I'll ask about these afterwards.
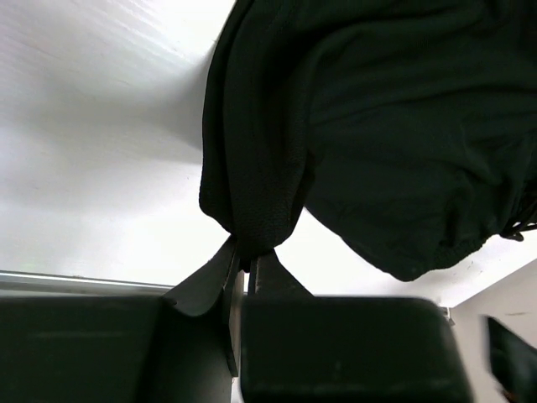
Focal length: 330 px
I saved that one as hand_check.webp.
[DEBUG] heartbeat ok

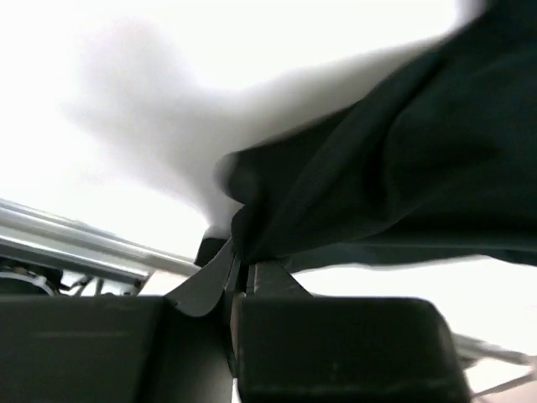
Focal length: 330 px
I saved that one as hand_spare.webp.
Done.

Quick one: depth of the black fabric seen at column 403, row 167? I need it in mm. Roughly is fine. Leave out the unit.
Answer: 221
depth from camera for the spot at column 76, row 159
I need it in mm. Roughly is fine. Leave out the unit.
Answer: 221
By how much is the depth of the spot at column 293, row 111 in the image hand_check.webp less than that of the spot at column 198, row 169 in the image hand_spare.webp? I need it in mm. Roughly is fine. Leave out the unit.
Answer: 53
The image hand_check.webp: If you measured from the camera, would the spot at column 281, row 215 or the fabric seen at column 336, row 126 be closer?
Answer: spot at column 281, row 215
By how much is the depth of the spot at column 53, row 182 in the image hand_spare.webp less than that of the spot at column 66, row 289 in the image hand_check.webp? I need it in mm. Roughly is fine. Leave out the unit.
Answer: 50
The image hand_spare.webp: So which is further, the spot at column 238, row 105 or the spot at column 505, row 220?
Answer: spot at column 505, row 220
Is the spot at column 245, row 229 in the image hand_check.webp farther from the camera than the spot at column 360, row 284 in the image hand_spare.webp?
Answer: no
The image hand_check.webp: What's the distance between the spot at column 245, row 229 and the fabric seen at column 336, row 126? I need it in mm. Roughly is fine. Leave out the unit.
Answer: 127
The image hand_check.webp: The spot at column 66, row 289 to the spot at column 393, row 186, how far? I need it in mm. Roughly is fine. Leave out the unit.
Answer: 299
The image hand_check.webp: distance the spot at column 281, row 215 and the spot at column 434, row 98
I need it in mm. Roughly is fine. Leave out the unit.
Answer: 180
